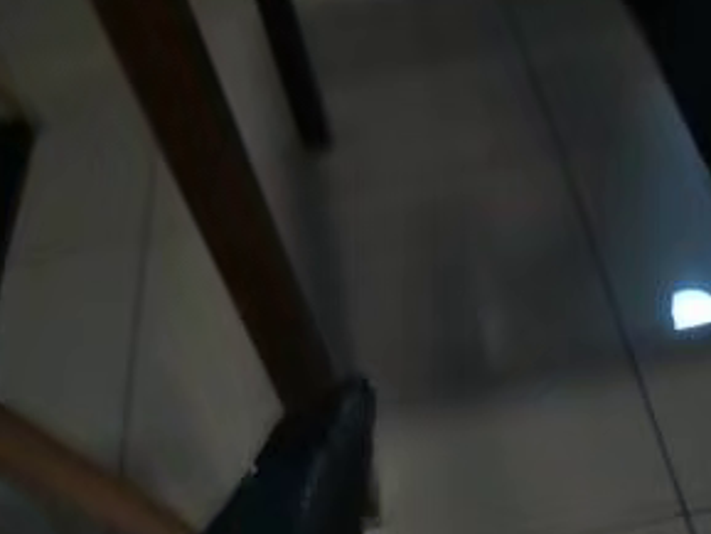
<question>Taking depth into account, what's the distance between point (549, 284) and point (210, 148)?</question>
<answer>52.0 cm</answer>
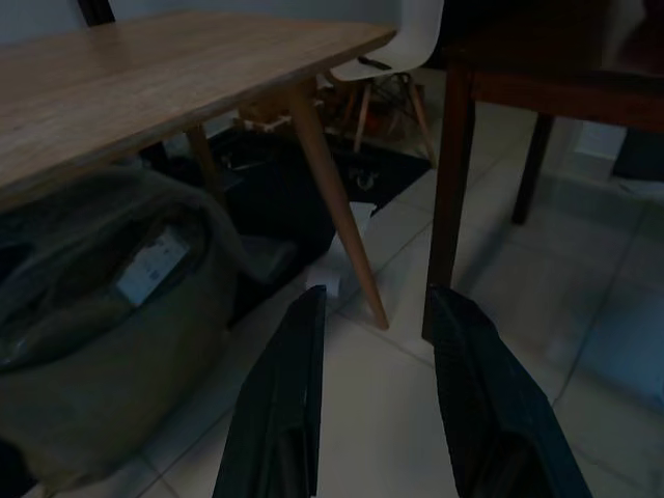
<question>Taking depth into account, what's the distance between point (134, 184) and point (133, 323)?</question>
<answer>32.5 cm</answer>
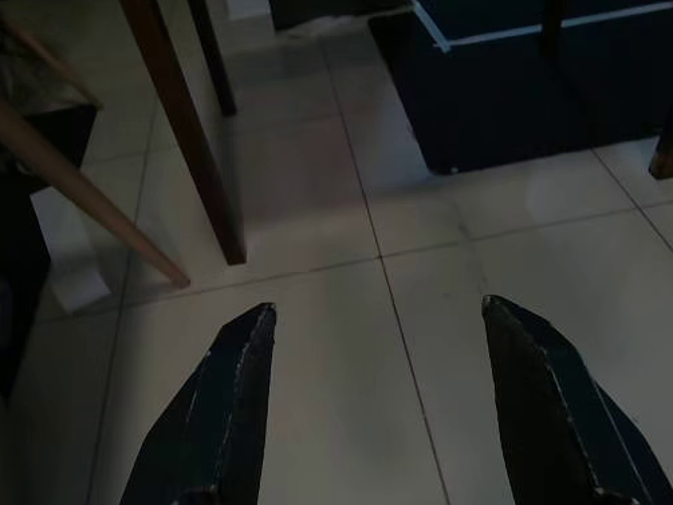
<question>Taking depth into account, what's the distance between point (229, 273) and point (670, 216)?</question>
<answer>85.3 cm</answer>
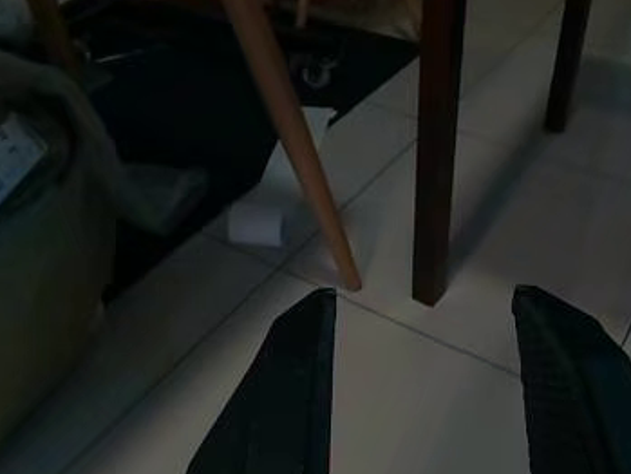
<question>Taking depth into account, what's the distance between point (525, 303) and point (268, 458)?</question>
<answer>4.8 cm</answer>
